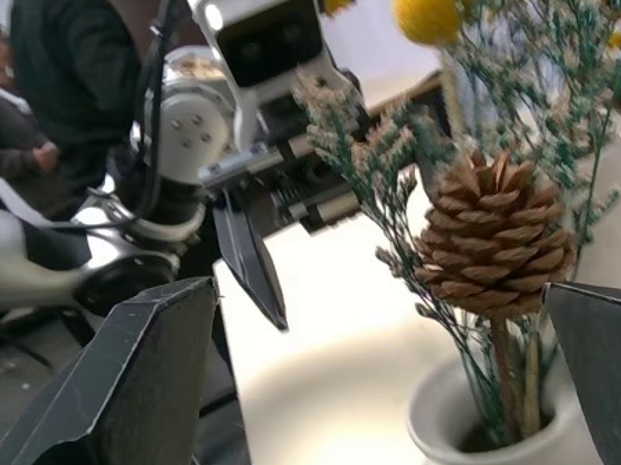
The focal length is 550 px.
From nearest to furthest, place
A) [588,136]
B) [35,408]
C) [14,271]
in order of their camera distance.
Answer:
[35,408], [588,136], [14,271]

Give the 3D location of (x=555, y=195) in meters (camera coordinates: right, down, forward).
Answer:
(0.064, -0.010, 0.139)

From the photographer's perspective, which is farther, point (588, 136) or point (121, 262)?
point (121, 262)

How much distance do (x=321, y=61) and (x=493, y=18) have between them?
8.0 cm

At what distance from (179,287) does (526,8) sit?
155mm

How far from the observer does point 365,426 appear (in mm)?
354

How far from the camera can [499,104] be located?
0.19 m

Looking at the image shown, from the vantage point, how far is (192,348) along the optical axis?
91 millimetres

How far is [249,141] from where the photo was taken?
0.26 m

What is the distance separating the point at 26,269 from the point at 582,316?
0.35 meters

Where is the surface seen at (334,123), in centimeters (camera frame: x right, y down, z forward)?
(1.0, -4.7, 23.7)

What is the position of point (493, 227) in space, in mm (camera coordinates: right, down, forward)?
(47, -1, 138)

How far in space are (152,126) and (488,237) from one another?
0.23 meters

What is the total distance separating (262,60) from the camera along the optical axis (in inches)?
9.21

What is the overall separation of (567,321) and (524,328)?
6.1 cm

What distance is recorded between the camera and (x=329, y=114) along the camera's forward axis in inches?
9.30

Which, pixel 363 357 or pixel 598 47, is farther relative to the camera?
pixel 363 357

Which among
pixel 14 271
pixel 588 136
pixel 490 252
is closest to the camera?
pixel 490 252

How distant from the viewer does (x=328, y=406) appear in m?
0.39

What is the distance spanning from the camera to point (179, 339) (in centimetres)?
8.4

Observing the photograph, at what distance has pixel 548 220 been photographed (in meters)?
0.14

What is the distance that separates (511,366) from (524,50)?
4.22 inches

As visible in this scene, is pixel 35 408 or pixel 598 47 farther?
pixel 598 47
